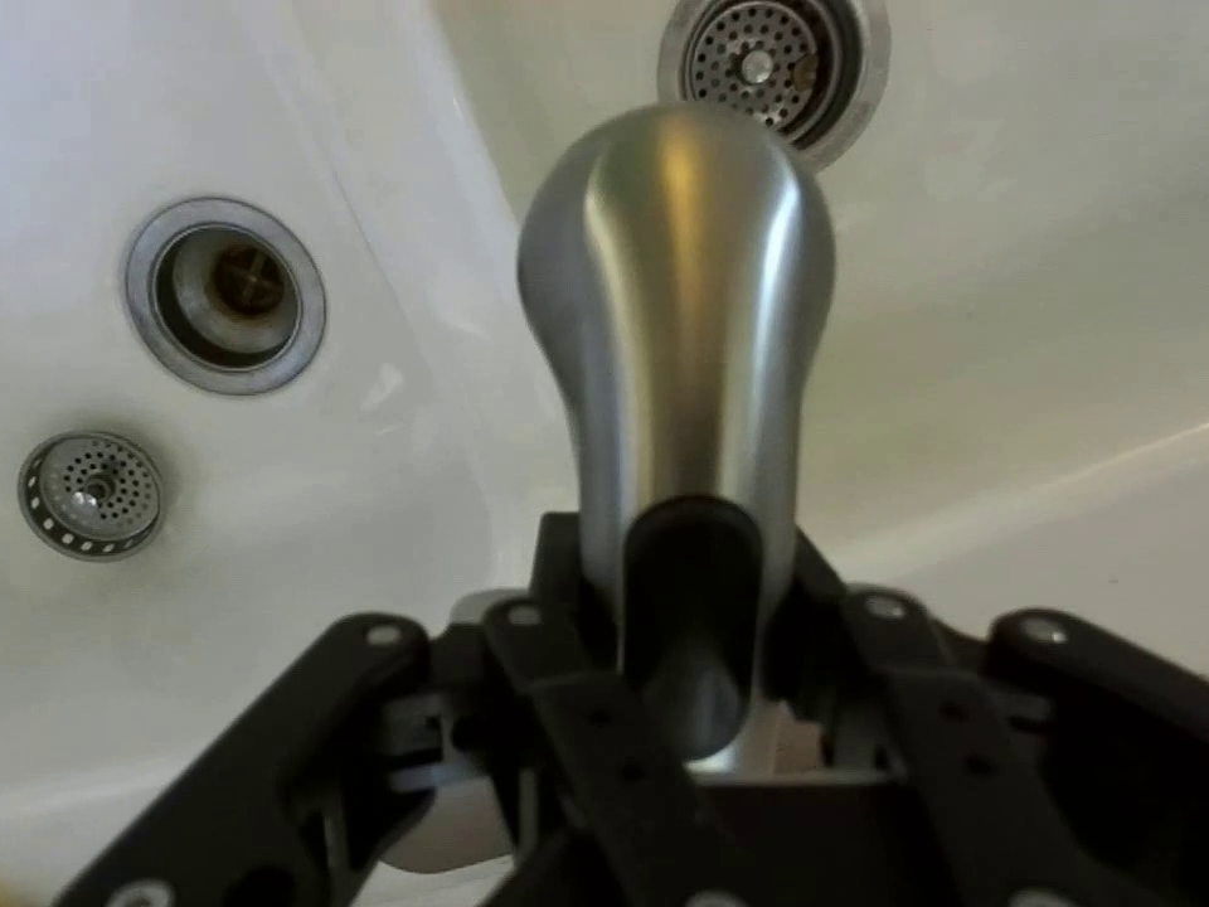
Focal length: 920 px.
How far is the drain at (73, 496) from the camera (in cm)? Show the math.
Real size ≈ 8.7 cm
Endpoints: (19, 496), (160, 496)
Size in pixels = 160 - 19 = 141 px
Distance from the camera = focal length * real size / size in pixels = 920 * 8.7 / 141 = 56.8 cm
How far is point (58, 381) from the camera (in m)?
0.544
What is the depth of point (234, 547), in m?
0.564
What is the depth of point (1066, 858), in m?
0.075
